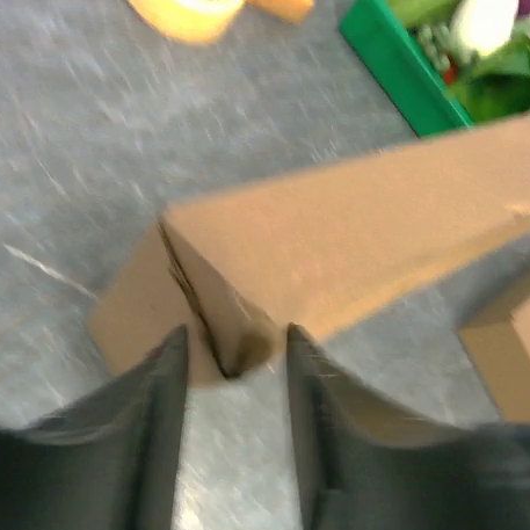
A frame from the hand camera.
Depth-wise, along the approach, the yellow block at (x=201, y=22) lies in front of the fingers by 335 mm.
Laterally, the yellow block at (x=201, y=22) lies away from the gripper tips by 31 mm left.
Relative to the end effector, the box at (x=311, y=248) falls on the right.
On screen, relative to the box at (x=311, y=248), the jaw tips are lower.
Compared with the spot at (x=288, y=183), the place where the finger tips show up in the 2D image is lower.
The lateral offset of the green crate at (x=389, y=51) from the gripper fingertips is 155 mm right.
